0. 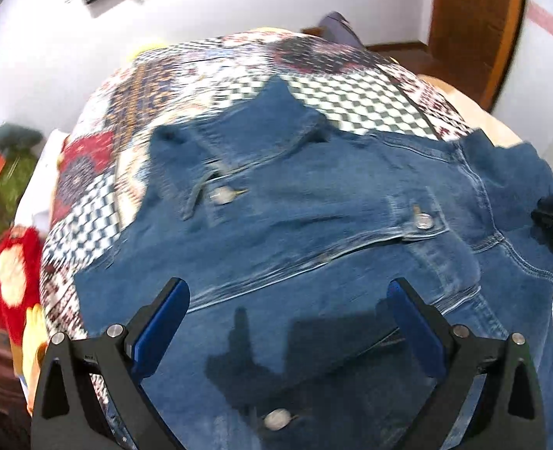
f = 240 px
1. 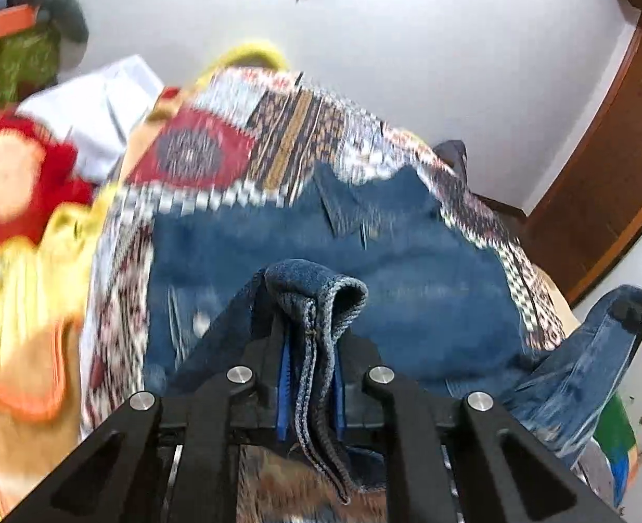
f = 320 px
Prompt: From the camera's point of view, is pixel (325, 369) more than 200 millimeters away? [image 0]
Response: No.

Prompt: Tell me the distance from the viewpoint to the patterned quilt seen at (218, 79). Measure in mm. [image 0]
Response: 323 millimeters.

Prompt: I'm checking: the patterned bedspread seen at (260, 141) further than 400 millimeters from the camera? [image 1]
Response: Yes.

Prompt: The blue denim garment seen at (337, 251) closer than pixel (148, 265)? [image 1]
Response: No.

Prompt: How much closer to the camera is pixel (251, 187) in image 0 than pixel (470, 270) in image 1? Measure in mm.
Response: 188 millimeters.

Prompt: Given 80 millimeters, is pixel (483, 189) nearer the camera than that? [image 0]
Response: No.

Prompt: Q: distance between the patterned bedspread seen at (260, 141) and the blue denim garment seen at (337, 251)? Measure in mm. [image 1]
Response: 291 millimeters.

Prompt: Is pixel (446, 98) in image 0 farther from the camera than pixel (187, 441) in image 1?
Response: Yes.

